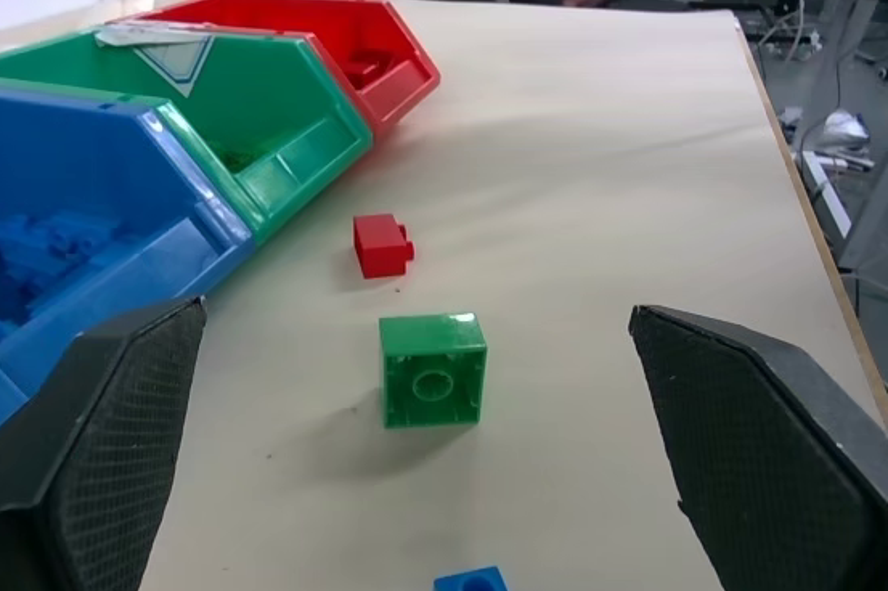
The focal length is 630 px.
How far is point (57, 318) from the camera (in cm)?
18.7
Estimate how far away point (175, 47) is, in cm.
37.0
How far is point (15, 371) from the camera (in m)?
0.17
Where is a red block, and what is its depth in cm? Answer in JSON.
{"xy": [382, 246], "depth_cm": 28.1}
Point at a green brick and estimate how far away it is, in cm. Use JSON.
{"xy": [432, 376], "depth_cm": 20.0}
